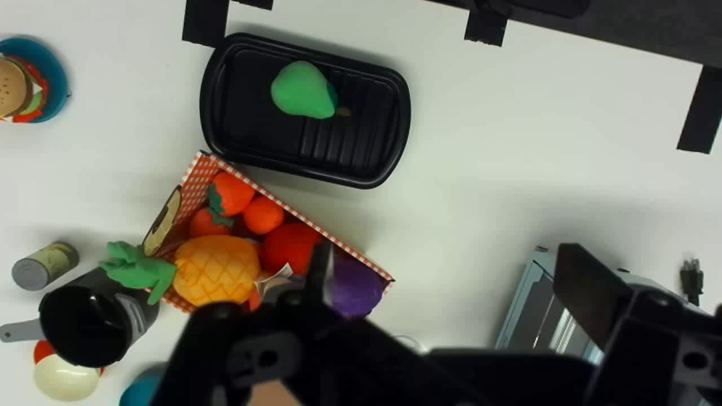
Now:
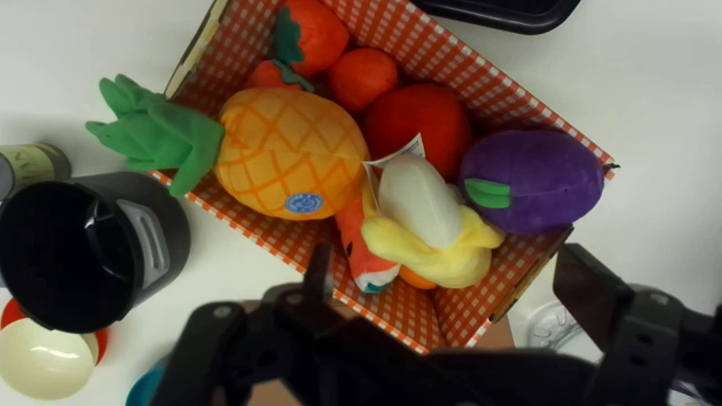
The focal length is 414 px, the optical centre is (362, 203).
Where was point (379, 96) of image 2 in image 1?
[271, 230]
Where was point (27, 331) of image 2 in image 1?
[55, 361]
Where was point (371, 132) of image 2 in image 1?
[265, 254]
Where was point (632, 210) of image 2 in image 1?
[436, 281]
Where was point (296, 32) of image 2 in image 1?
[220, 199]
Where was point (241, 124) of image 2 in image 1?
[186, 269]
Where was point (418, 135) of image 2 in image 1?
[287, 264]
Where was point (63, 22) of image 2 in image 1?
[72, 169]
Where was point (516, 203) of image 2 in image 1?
[335, 304]
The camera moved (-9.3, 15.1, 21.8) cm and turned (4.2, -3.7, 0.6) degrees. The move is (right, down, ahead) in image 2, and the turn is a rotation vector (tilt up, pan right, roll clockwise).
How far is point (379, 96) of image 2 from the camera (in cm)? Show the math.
Match in image 1: (271, 230)
Lens distortion: small
Without the rotation = (271, 230) rotated by (-4.2, 3.7, -0.6) degrees = (299, 261)
Disparity in y = 261 - 96 = 165 px
Pixels from centre = 261 - 203 = 58 px
Depth = (focal length * move down - pixels from centre * move ahead) / disparity = (414 * 15.1 - 58 * 21.8) / 165 = (6251.4 - 1264.4) / 165 = 4987 / 165 = 30.2 cm
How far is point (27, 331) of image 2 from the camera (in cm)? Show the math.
Match in image 1: (55, 361)
Lens distortion: small
Without the rotation = (55, 361) rotated by (-4.2, 3.7, -0.6) degrees = (88, 392)
Disparity in x = 88 - 27 = 61 px
Pixels from centre = 88 - 362 = -274 px
Depth = (focal length * move right - pixels from centre * move ahead) / disparity = (414 * (-9.3) - (-274) * 21.8) / 61 = (-3850.2 - (-5973.2)) / 61 = 2123 / 61 = 34.8 cm
